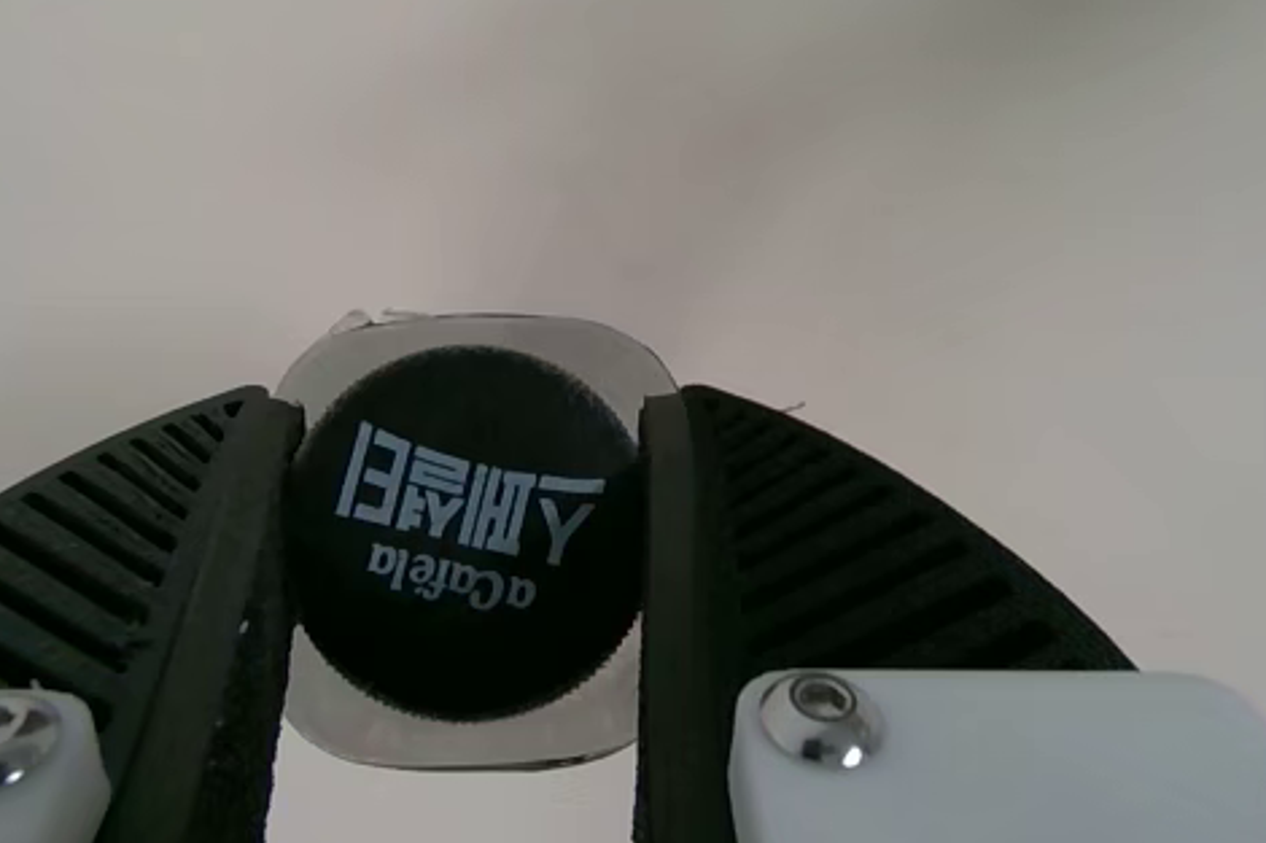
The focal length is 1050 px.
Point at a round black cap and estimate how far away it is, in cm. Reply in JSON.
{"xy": [467, 488], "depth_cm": 10.9}
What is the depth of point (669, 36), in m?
0.398
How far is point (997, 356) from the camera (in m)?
0.354
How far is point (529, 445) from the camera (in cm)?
11.1
